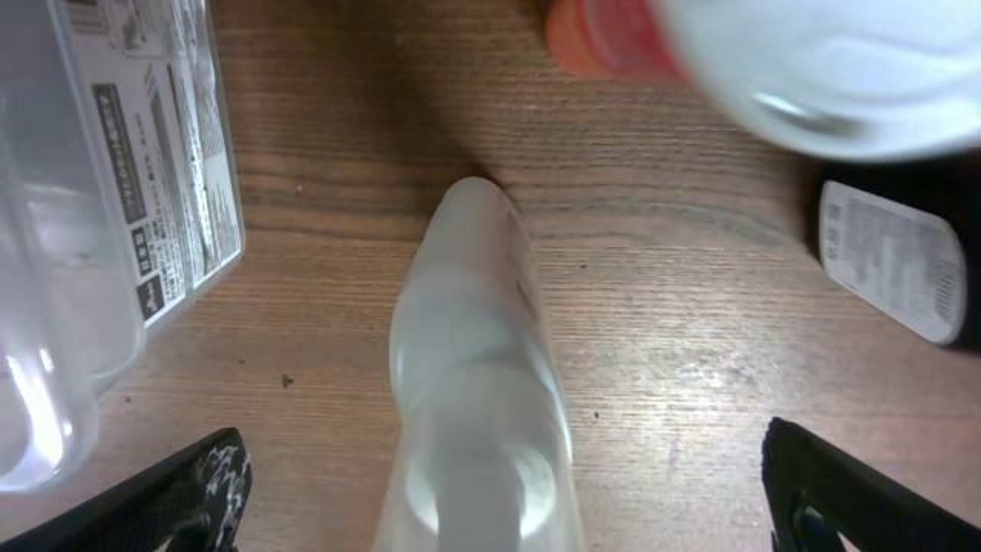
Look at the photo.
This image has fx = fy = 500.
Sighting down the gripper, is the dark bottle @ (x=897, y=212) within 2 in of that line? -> no
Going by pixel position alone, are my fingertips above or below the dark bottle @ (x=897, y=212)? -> Below.
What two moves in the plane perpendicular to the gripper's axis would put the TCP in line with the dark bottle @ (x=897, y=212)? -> 0.11 m right, 0.03 m up.
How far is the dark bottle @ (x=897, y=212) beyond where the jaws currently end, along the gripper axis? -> 0.06 m forward.
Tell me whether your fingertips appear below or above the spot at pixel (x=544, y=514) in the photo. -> Above.
